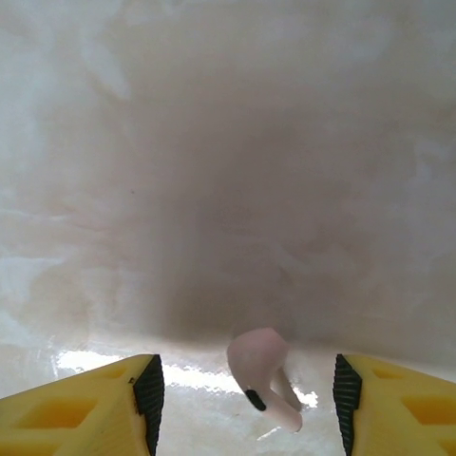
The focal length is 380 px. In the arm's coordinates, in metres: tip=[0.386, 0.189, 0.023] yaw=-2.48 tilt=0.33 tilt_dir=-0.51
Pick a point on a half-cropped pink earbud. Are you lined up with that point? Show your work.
Half-cropped pink earbud: at (256, 353)
Going straight down, the gripper lands at: (254, 351)
Gap right in the picture ≈ 0.000 m
Gap up in the picture ≈ -0.001 m
Picture right, in the arm's axes = (cos(yaw), sin(yaw)) = (cos(-2.48), sin(-2.48)) = (-0.789, -0.614)
Picture up, in the arm's axes = (-sin(yaw), cos(yaw)) = (0.614, -0.789)
Move = gap right · picture right + gap up · picture up = 0.000 · (-0.789, -0.614) + (-0.001) · (0.614, -0.789) = (-0.001, 0.001) m
Goal = tip + move = (0.386, 0.189) + (-0.001, 0.001) = (0.385, 0.190) m
Distance to move = √((-0.001)² + 0.001²) = 0.001 m
Lined up (within 0.02 m)? 0.001 < 0.02, so yes
